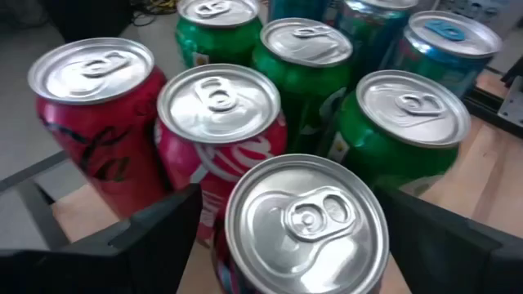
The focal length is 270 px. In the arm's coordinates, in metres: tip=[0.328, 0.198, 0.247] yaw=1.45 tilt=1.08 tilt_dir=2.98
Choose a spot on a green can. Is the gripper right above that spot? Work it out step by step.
Green can: pixel (302, 50)
Going straight down, the gripper lands at: (288, 195)
Error right in the picture ≈ 0.011 m
Error up in the picture ≈ 0.084 m
Picture right, in the arm's axes = (cos(yaw), sin(yaw)) = (cos(1.45), sin(1.45)) = (0.121, 0.993)
Picture up, in the arm's axes = (-sin(yaw), cos(yaw)) = (-0.993, 0.121)
Move = error right × picture right + error up × picture up = 0.011 × (0.121, 0.993) + 0.084 × (-0.993, 0.121) = (-0.082, 0.021) m
Target = tip + move = (0.328, 0.198) + (-0.082, 0.021) = (0.246, 0.219) m
Length of the move = √((-0.082)² + 0.021²) = 0.085 m
Lined up (within 0.02 m)? 0.085 ≥ 0.02, so no
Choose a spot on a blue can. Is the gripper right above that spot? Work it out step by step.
Blue can: pixel (447, 47)
Going straight down, the gripper lands at: (288, 195)
Error right in the picture ≈ 0.093 m
Error up in the picture ≈ 0.085 m
Picture right, in the arm's axes = (cos(yaw), sin(yaw)) = (cos(1.45), sin(1.45)) = (0.121, 0.993)
Picture up, in the arm's axes = (-sin(yaw), cos(yaw)) = (-0.993, 0.121)
Move = error right × picture right + error up × picture up = 0.093 × (0.121, 0.993) + 0.085 × (-0.993, 0.121) = (-0.073, 0.103) m
Target = tip + move = (0.328, 0.198) + (-0.073, 0.103) = (0.255, 0.301) m
Length of the move = √((-0.073)² + 0.103²) = 0.126 m
Lined up (within 0.02 m)? 0.126 ≥ 0.02, so no
